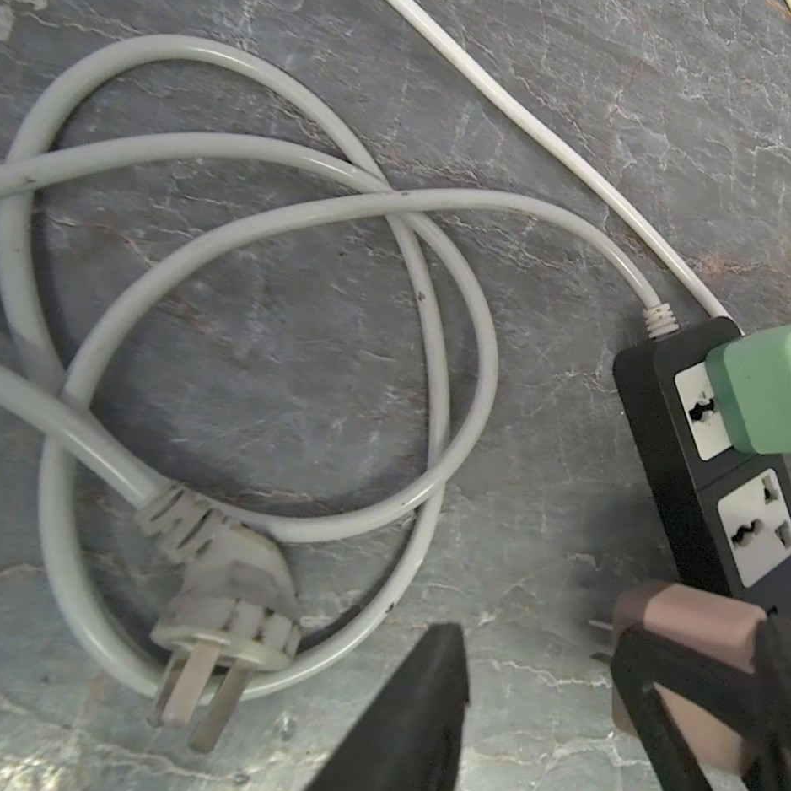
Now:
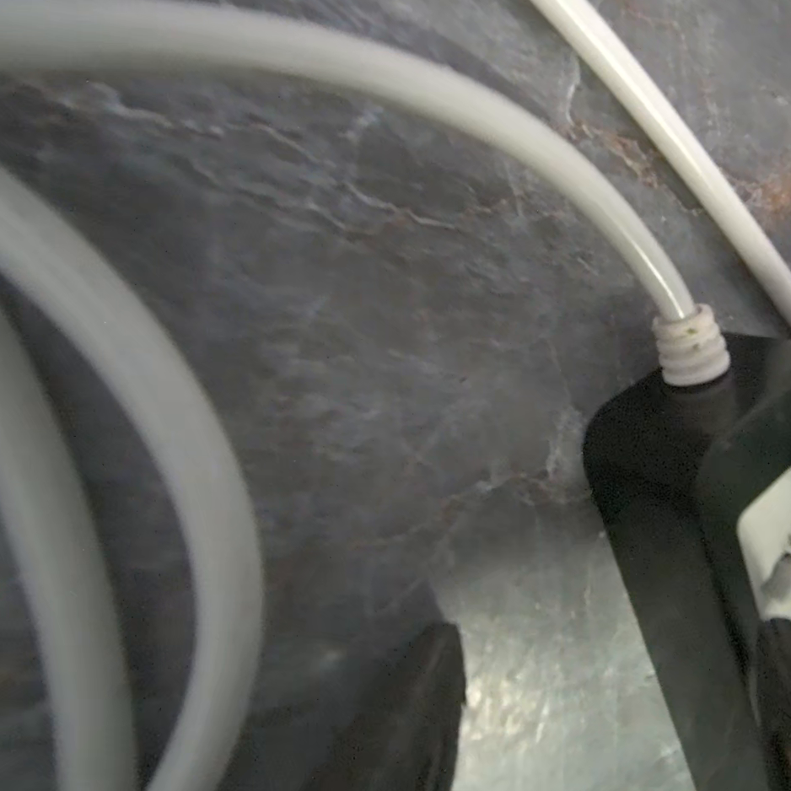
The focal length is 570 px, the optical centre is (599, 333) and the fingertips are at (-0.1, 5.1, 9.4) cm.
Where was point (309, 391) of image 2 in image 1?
[506, 321]
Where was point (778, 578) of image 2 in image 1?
[698, 412]
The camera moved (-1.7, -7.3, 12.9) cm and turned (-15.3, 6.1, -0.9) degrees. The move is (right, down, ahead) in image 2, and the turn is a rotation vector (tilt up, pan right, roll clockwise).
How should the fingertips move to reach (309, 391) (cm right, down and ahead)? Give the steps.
Same point in image 1: (506, 321)
Lens distortion: small
With the camera's turn undone = (506, 321) rotated by (15.3, -6.1, 0.9) degrees = (438, 160)
Disparity in y = 160 - 391 = -231 px
Pixels from centre = 160 - 333 = -173 px
Depth = (focal length × move down - pixels from centre × move ahead) / disparity = (570 × (-7.3) - (-173) × 12.9) / (-231) = (-4161 - (-2231.7)) / (-231) = -1929.3 / (-231) = 8.4 cm
Right of the camera = (x - centre x) × depth / focal length = (309 - 599) × 8.4 / 570 = -4.3 cm
Down from the camera = (y - centre y) × depth / focal length = (391 - 333) × 8.4 / 570 = 0.9 cm
Offset = (right, down, depth) - fingertips = (-4.3, 0.9, 8.4) - (-0.1, 5.1, 9.4) = (-4.2, -4.2, -1.0) cm
Is that point where the fingertips would close? no
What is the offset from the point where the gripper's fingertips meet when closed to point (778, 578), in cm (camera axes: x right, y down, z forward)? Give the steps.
Same point in image 1: (698, 412)
Lens distortion: small
With the camera's turn undone = (698, 412) rotated by (15.3, -6.1, 0.9) degrees = (636, 260)
Disparity in y = 260 - 578 = -318 px
Pixels from centre = 260 - 333 = -73 px
Depth = (focal length × move down - pixels from centre × move ahead) / disparity = (570 × (-7.3) - (-73) × 12.9) / (-318) = (-4161 - (-941.7)) / (-318) = -3219.3 / (-318) = 10.1 cm
Right of the camera ≈ 3.2 cm
Down from the camera ≈ 4.1 cm
Offset = (right, down, depth) - fingertips = (3.2, 4.1, 10.1) - (-0.1, 5.1, 9.4) = (3.3, -1.0, 0.7) cm
Is that point where the fingertips would close? maybe
